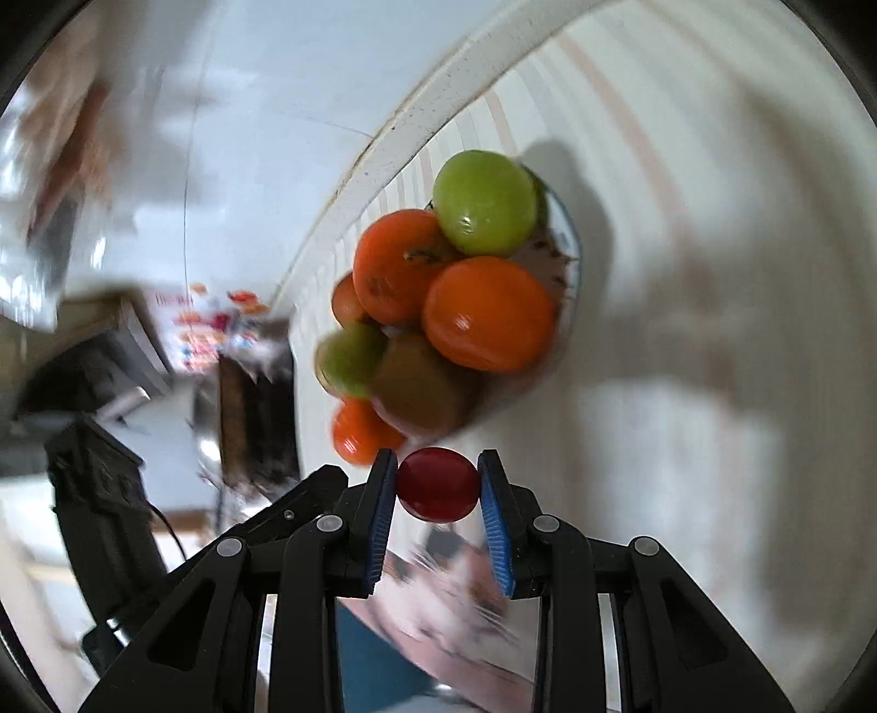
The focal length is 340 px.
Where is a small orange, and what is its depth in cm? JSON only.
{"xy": [488, 315], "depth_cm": 14.4}
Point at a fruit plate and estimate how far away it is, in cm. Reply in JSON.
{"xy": [549, 256], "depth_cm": 15.9}
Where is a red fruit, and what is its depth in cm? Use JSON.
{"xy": [437, 481], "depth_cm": 10.9}
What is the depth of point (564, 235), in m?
0.147
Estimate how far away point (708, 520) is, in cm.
10.3
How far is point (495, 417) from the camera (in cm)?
21.5
